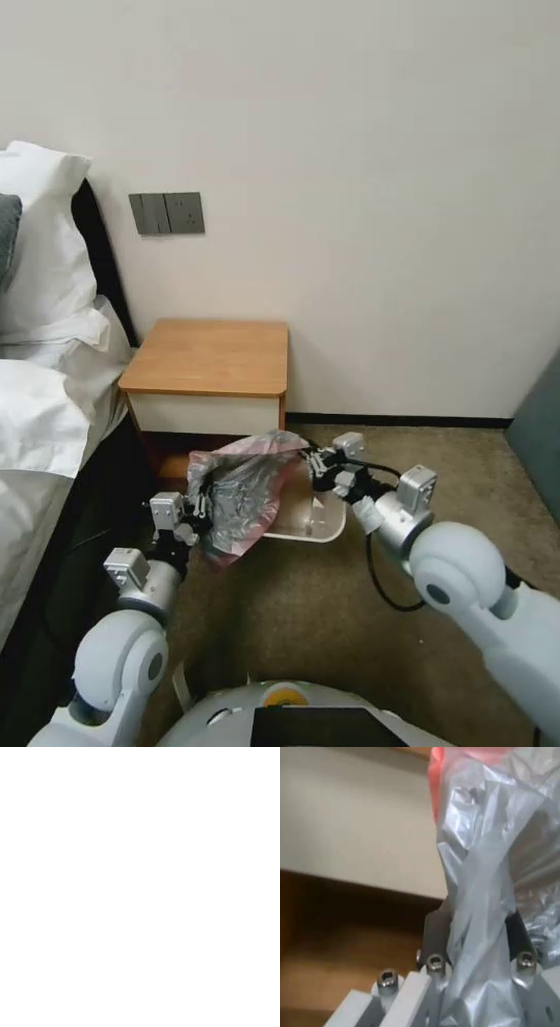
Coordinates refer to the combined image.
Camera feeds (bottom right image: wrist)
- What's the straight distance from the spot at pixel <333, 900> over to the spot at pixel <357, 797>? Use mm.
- 396 mm
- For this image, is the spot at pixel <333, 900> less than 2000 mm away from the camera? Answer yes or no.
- Yes
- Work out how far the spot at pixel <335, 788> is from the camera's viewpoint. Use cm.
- 32.5 cm
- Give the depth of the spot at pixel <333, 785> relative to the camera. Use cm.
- 32.3 cm
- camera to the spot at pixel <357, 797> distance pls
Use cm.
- 32.9 cm
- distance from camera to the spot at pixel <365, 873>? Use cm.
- 36.8 cm
